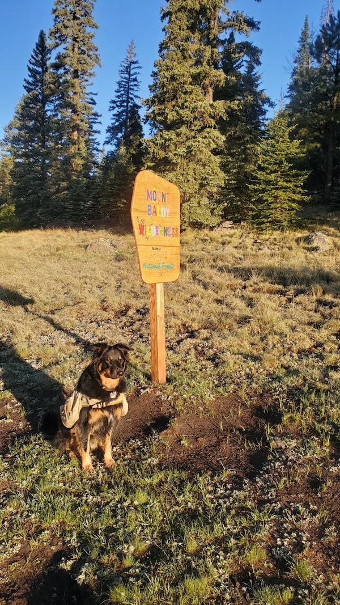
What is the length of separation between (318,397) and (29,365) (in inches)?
204

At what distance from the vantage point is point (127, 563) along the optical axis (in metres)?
2.27

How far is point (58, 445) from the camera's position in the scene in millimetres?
3609

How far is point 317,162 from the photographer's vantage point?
24516mm

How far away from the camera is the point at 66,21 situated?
2950cm

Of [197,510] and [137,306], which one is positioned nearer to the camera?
[197,510]

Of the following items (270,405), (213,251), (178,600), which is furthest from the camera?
(213,251)

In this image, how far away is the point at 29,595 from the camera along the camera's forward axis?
6.99 ft

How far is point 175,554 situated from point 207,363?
3569 millimetres

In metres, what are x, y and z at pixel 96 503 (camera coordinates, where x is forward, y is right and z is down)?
(2.92, -0.70, 1.89)

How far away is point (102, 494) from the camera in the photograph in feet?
9.72

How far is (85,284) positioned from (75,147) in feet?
82.9

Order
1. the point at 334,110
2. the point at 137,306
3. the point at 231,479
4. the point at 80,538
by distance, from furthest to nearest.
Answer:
the point at 334,110
the point at 137,306
the point at 231,479
the point at 80,538

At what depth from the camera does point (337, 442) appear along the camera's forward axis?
3539 mm

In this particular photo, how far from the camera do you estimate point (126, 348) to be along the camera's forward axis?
3.54 metres

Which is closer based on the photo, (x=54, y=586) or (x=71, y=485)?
(x=54, y=586)

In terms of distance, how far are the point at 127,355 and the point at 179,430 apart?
1.26m

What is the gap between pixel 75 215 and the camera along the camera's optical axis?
30.8 meters

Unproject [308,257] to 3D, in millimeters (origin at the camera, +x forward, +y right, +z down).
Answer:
(12312, 5491, -1774)

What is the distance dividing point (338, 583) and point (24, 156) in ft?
141

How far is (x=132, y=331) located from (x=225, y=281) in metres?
4.06

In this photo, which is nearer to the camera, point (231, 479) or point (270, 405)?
point (231, 479)

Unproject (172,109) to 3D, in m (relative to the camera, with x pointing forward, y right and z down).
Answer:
(17.86, 0.15, -11.11)
